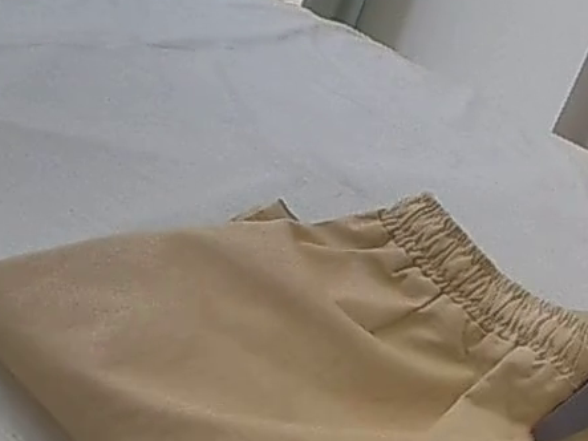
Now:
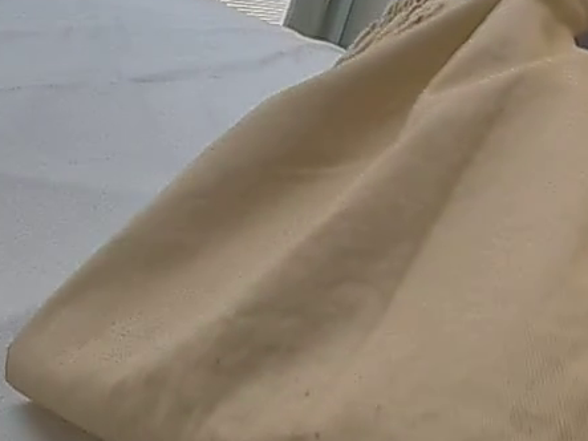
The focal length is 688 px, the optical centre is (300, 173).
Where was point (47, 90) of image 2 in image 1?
[63, 51]
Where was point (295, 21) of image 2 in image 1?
[312, 1]
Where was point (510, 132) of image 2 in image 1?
moved
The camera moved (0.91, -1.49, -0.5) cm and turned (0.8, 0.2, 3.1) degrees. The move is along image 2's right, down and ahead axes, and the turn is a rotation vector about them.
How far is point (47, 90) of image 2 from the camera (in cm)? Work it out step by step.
In image 1: (63, 51)
Lens distortion: too large to triangulate
Depth by eye ≈ 62.5 cm
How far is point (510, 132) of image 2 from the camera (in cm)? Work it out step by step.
In image 1: it moved, so can't triangulate
Depth by eye ≈ 18.1 cm
